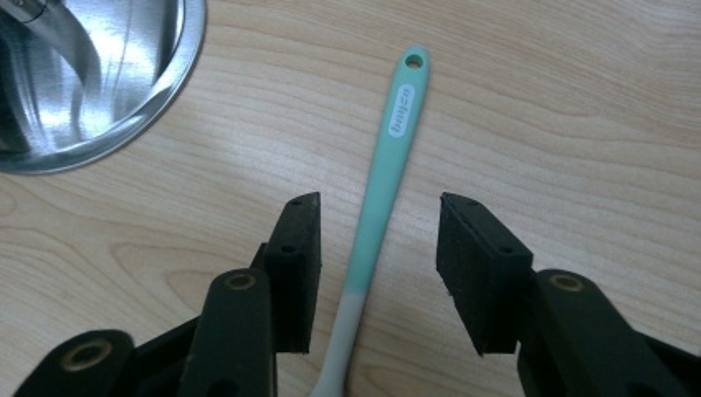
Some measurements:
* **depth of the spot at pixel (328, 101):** 6.4 in
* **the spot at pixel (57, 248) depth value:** 6.2 in
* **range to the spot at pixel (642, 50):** 6.2 in
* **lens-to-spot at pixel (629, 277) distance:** 5.4 in
